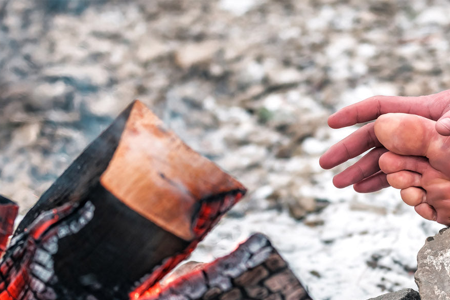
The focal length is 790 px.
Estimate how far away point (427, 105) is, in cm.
86.4
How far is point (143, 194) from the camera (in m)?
0.711
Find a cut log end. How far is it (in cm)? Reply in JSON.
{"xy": [162, 175], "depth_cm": 71.8}
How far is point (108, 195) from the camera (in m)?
0.709
